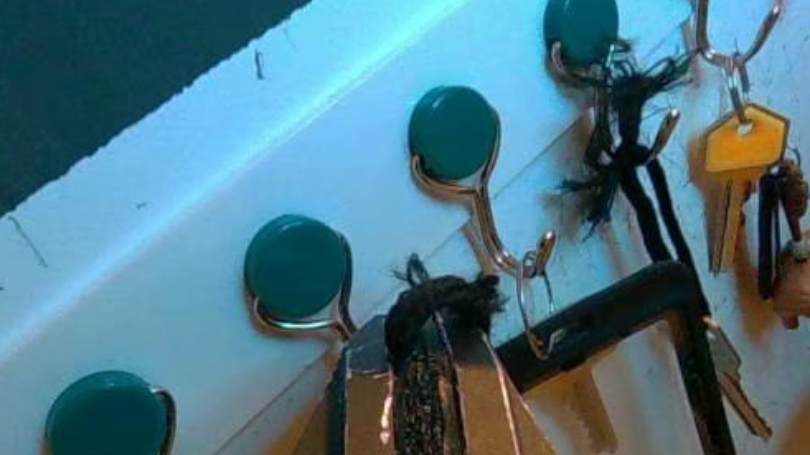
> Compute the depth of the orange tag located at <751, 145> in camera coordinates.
~179 millimetres
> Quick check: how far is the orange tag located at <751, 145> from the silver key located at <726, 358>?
~58 millimetres
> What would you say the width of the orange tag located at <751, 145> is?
~20 millimetres
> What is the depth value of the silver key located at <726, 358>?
~179 millimetres
